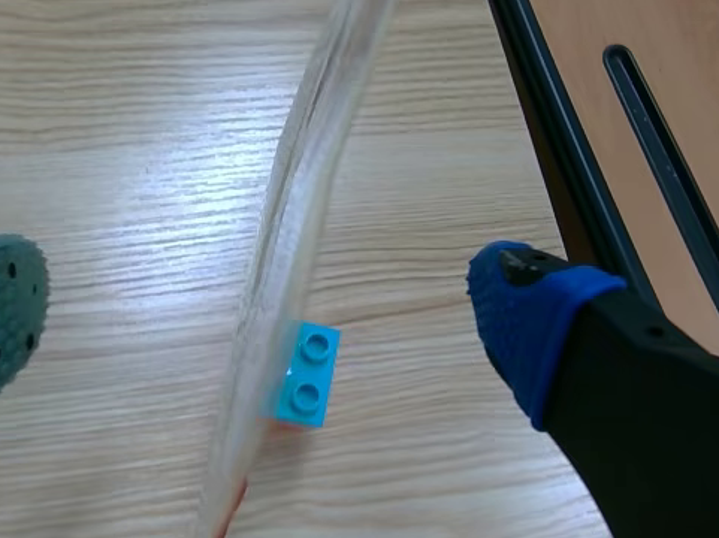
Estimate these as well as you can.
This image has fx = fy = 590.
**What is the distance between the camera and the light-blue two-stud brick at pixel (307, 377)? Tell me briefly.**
Estimated at 18.8 centimetres.

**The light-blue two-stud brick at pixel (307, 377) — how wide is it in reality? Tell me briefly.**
1.5 centimetres or so.

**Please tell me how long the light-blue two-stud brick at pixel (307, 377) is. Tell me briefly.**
close to 3.2 centimetres

